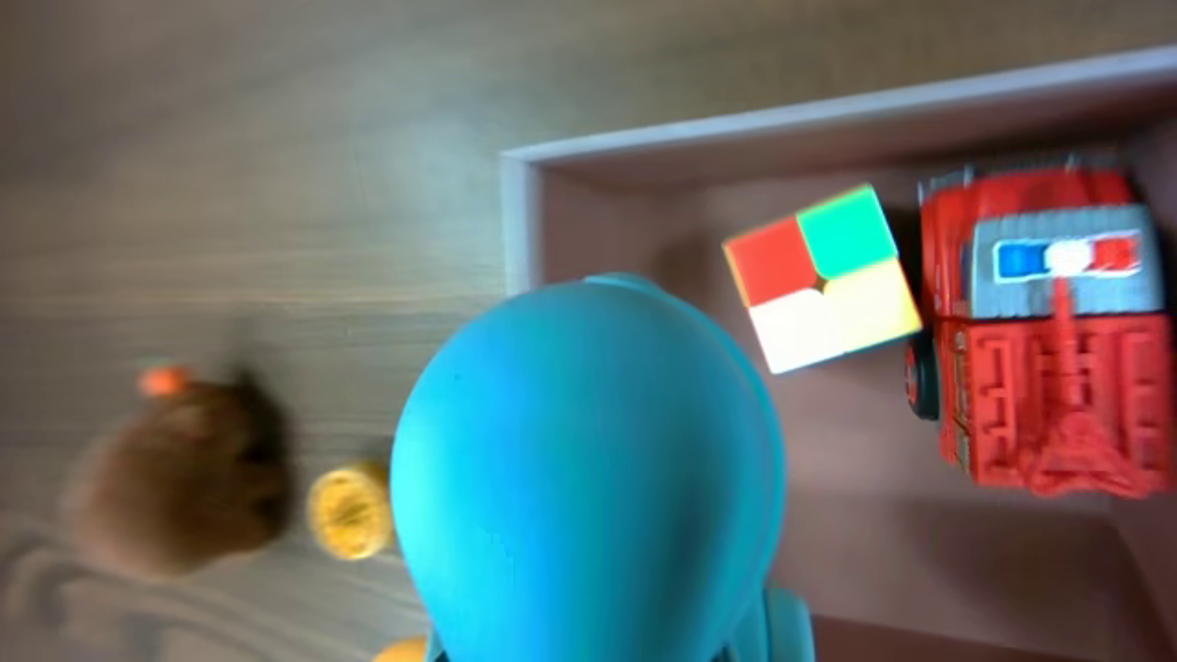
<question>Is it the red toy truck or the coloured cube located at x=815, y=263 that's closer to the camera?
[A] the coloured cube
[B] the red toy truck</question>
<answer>[B]</answer>
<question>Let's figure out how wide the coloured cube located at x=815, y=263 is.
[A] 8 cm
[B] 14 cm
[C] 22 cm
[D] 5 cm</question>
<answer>[D]</answer>
